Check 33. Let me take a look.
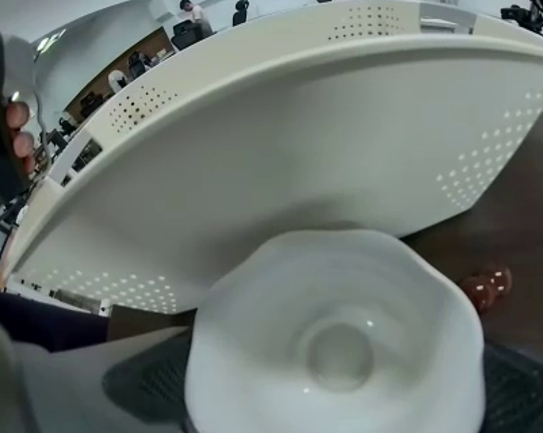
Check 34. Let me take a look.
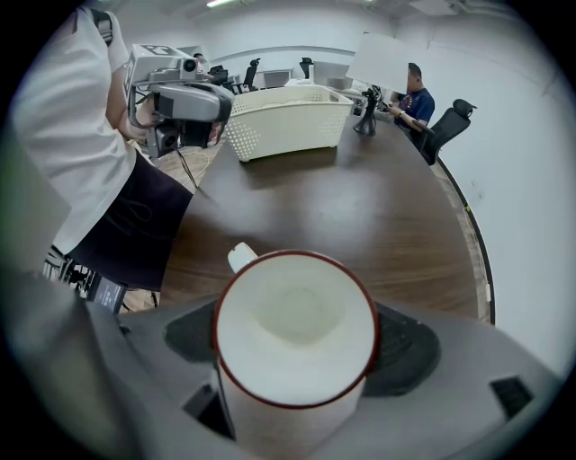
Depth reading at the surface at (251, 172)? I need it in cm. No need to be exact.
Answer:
34
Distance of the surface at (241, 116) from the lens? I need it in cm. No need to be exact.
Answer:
25
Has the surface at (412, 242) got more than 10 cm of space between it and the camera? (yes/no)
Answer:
Yes
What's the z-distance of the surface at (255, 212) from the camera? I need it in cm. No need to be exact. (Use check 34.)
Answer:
29
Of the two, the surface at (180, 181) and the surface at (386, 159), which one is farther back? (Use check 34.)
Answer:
surface at (180, 181)
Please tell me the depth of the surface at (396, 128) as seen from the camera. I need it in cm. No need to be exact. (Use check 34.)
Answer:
49
